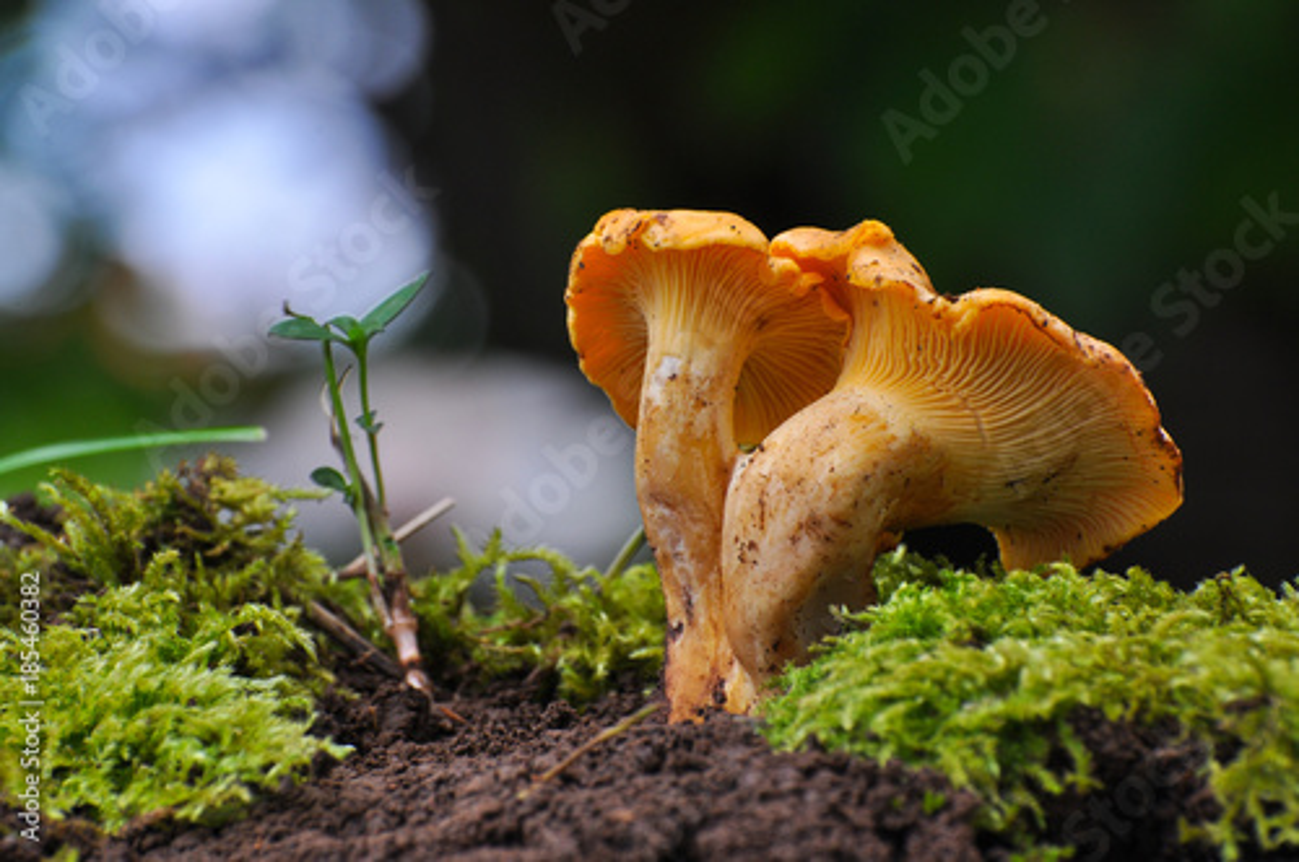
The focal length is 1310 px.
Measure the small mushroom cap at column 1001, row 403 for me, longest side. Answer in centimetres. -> approximately 5.1 cm
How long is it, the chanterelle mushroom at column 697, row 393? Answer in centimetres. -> approximately 5.8 cm
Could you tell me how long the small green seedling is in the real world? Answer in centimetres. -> approximately 4.7 cm
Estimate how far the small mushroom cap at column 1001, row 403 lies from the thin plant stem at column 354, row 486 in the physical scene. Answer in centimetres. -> approximately 7.8 cm
